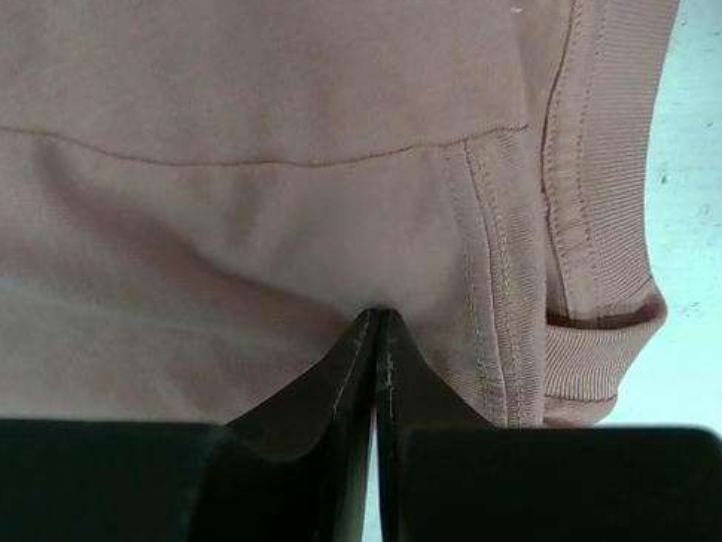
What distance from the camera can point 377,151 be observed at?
0.130 metres

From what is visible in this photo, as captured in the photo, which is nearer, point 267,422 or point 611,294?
point 267,422

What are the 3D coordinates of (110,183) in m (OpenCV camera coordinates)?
(-0.055, -0.019, 0.131)

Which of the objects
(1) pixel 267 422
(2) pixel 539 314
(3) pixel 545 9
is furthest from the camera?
(2) pixel 539 314

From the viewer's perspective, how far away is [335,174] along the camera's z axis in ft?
0.431

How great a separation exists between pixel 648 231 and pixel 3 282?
0.158 m

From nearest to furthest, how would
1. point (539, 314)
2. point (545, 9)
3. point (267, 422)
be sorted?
point (267, 422)
point (545, 9)
point (539, 314)

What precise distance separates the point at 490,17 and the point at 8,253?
117mm

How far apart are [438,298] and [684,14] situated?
87 millimetres

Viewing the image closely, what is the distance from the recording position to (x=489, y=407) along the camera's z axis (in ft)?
0.508

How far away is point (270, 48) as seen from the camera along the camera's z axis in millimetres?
122

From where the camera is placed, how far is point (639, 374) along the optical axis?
0.169 m

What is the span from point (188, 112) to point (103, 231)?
0.034 metres

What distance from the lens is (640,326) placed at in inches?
6.07

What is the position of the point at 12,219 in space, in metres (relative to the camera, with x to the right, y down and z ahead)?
(-0.076, -0.011, 0.131)

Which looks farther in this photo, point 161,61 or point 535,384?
point 535,384

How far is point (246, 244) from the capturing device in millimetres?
138

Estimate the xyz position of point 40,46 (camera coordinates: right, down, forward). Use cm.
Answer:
(-6.4, -4.5, 12.0)

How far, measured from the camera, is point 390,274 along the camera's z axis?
0.142 metres

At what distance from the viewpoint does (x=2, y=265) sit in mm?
134

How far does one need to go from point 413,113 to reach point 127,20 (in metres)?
0.061

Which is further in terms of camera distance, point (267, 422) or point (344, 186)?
point (344, 186)

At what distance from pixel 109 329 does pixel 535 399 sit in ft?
0.360
